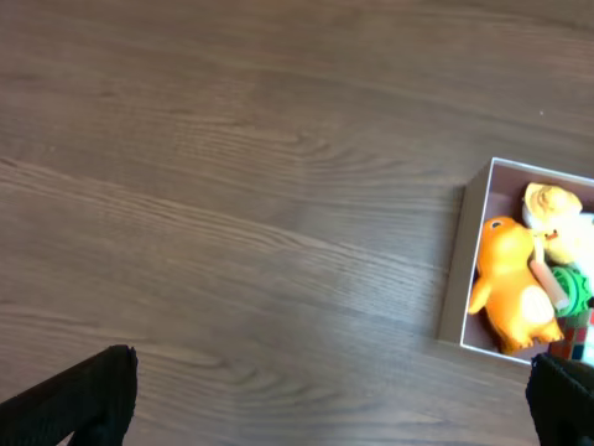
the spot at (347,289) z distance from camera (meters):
0.466
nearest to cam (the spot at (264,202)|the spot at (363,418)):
spot at (363,418)
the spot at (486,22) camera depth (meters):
0.531
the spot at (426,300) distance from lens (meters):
0.454
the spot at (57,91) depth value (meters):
0.567
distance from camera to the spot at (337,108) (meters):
0.522
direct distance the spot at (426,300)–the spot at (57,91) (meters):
0.551
